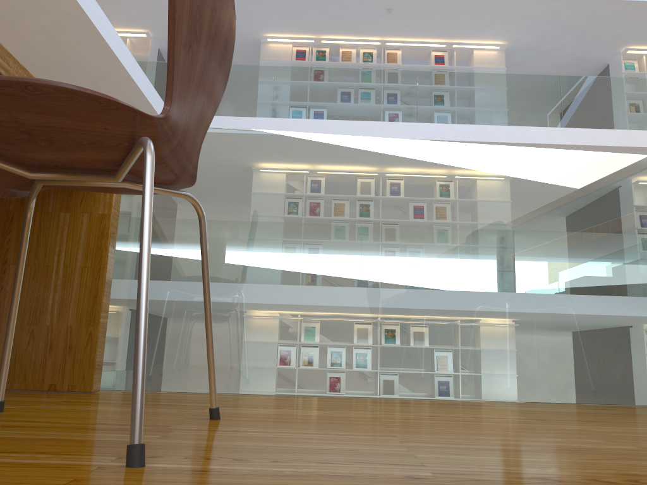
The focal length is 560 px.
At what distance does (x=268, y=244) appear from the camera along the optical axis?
1607 mm

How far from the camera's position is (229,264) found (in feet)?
5.20

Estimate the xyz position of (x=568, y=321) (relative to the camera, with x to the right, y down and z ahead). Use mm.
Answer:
(717, 232, 1640)

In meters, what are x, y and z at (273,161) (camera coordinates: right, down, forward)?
(-0.15, -0.24, 1.66)

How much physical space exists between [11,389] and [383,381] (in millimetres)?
952

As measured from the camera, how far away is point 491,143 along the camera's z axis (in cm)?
689

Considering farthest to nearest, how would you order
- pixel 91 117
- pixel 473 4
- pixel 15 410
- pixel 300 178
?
1. pixel 473 4
2. pixel 300 178
3. pixel 15 410
4. pixel 91 117

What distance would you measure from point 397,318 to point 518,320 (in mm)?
357

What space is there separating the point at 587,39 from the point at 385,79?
3.35 metres

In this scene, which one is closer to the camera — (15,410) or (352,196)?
(15,410)

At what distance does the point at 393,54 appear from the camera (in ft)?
27.5

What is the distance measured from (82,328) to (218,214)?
47 centimetres

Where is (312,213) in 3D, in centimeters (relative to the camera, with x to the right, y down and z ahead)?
(-3, -9, 164)

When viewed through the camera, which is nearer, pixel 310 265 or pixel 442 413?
pixel 442 413

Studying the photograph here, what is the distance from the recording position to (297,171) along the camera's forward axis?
5.44 feet

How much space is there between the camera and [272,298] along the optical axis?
158 cm

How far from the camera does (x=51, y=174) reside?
30.7 inches

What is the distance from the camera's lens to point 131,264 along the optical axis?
5.12ft

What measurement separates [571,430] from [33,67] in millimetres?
6083

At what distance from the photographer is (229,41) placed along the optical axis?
946 mm

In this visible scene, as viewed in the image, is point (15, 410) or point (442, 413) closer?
point (15, 410)

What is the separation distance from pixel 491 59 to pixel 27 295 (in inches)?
323

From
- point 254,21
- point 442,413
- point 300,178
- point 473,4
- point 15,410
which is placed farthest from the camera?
point 254,21
